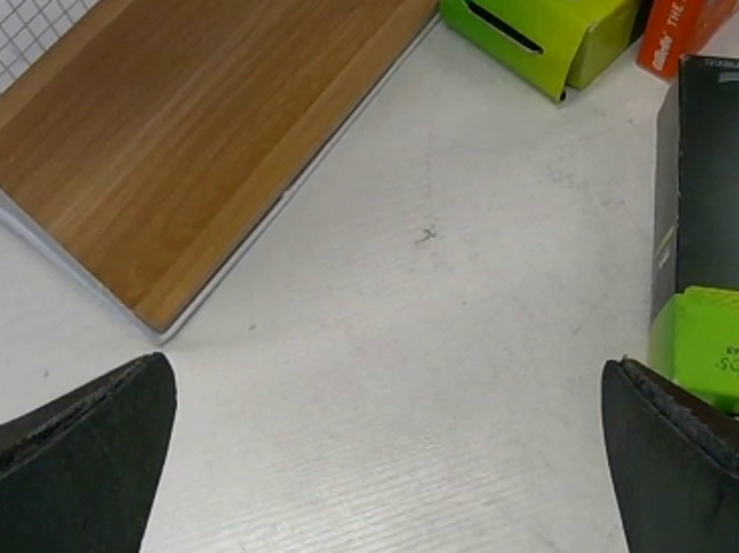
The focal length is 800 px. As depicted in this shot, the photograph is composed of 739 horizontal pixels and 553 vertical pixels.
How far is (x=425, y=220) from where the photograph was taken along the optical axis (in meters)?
0.44

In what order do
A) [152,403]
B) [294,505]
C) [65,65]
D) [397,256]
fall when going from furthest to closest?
1. [65,65]
2. [397,256]
3. [294,505]
4. [152,403]

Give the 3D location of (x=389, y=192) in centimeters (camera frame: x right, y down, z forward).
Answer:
(1.2, -4.8, 44.9)

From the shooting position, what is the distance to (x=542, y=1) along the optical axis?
42.6 cm

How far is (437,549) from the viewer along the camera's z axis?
1.207 feet

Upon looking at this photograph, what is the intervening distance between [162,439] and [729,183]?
31.2 centimetres

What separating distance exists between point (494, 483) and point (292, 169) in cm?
20.4

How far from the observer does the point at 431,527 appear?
1.222ft

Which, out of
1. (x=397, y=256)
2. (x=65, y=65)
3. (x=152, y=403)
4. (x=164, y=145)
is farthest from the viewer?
(x=65, y=65)

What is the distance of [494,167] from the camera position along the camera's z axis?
0.45 meters

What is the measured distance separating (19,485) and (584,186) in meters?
0.39

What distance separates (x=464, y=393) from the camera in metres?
0.40

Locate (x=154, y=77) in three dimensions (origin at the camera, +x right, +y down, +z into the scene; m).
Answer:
(-0.130, -0.121, 0.488)

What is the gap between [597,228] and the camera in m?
0.42

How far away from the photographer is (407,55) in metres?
0.49

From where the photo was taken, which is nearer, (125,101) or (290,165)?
(290,165)

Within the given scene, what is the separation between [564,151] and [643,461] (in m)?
0.35

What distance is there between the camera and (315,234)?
44.4cm

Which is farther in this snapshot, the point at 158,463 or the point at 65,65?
the point at 65,65

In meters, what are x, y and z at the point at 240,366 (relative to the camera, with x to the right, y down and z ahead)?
(-0.067, 0.047, 0.418)

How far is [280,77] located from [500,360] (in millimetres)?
214

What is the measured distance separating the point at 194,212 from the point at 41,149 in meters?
0.11

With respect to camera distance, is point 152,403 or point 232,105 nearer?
point 152,403
